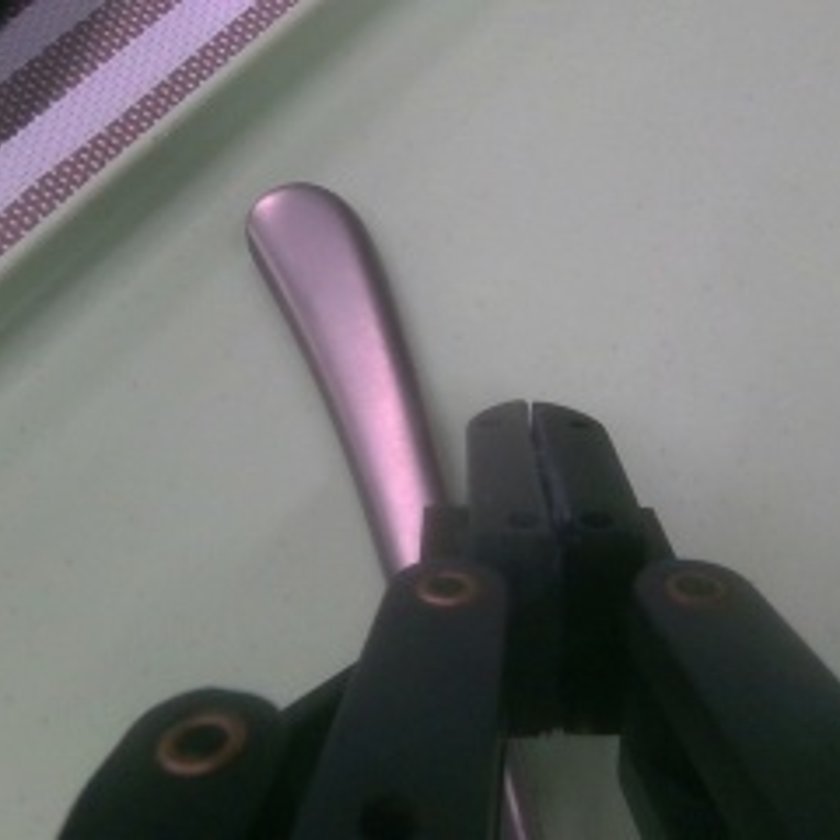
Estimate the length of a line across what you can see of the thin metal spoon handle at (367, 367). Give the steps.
Real span: about 1.4 cm
Edge pixels: (320, 387), (404, 352)
Span in pixels = sqrt((404 - 320)^2 + (387 - 352)^2) = 91 px
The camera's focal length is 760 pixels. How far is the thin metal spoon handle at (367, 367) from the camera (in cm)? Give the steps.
Distance = focal length * real span / span in pixels = 760 * 1.4 / 91 = 11.7 cm
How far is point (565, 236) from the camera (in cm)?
13.1
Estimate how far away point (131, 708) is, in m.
0.11
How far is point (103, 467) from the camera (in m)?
0.12
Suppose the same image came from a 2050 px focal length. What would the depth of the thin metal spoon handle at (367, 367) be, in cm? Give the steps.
Distance = focal length * real span / span in pixels = 2050 * 1.4 / 91 = 31.5 cm
